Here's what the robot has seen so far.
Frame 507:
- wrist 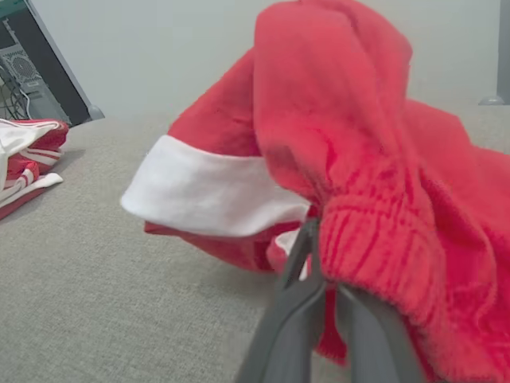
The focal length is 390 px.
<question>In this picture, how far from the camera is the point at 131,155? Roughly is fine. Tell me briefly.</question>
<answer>Looks like 414 mm.</answer>
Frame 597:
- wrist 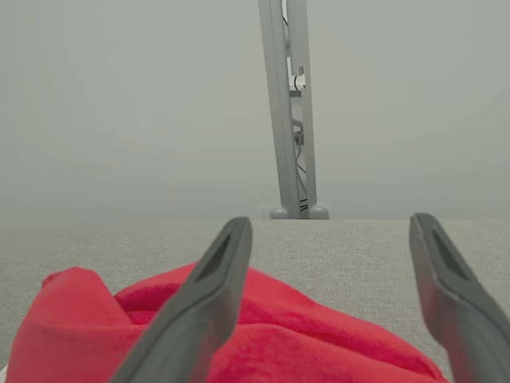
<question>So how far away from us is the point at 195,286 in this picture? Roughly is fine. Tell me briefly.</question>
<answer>The depth is 87 mm.</answer>
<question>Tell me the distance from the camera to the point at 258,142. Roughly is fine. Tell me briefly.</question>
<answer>I'd estimate 698 mm.</answer>
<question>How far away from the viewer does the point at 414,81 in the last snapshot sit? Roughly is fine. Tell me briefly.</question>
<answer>It's 588 mm away.</answer>
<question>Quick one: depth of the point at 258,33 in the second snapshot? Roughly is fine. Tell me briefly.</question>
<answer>617 mm or so.</answer>
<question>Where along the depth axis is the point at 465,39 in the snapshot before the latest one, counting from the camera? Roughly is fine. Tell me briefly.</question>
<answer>Close to 498 mm.</answer>
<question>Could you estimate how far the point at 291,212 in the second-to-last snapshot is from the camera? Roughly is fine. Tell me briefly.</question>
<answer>146 mm or so.</answer>
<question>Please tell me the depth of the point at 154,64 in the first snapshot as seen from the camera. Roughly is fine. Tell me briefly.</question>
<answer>I'd estimate 834 mm.</answer>
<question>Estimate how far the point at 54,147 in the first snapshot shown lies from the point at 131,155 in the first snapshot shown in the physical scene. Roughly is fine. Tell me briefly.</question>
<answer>Looks like 88 mm.</answer>
